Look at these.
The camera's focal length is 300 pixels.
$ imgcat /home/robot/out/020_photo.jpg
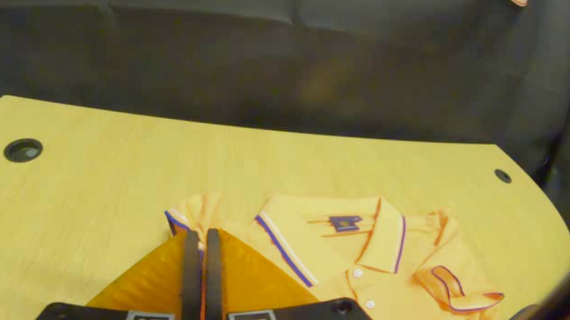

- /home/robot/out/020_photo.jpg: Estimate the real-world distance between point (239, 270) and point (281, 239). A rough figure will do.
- 181 mm
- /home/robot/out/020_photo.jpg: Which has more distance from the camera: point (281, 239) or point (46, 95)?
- point (46, 95)
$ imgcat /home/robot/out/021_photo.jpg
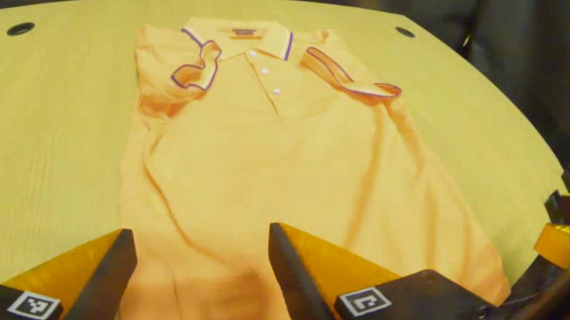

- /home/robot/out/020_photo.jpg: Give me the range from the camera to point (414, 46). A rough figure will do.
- 479 mm
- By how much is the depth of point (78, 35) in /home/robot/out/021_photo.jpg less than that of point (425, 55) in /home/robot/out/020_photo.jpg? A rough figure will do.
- 157 mm
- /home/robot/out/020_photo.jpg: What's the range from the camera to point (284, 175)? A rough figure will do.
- 380 mm
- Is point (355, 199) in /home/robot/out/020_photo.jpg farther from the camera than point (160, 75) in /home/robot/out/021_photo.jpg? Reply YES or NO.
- YES
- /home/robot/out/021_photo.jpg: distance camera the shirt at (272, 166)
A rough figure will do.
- 269 mm
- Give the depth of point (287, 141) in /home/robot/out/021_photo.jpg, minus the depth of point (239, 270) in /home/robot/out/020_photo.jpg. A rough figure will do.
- 177 mm
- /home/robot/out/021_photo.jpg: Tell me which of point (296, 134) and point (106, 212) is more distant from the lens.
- point (296, 134)
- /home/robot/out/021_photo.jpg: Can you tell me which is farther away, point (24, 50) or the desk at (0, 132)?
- point (24, 50)
